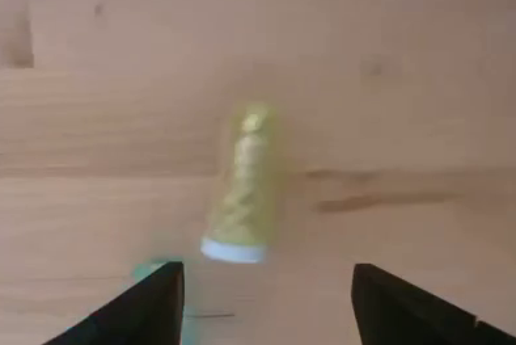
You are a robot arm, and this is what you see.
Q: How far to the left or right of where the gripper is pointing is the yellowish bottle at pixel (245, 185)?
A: 0.5 cm left
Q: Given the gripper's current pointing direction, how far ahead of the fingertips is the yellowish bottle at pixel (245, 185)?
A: 8.4 cm
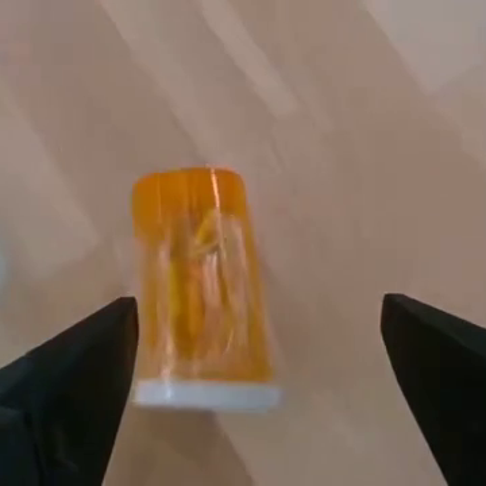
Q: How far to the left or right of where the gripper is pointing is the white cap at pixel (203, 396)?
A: 1.6 cm left
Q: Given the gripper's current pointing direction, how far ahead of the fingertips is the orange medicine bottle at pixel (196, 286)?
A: 1.8 cm
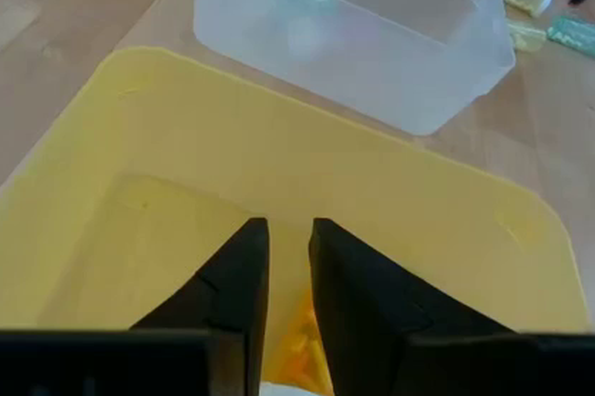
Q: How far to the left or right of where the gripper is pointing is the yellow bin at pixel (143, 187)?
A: 5.9 cm left
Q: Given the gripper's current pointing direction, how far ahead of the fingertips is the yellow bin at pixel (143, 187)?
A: 10.5 cm
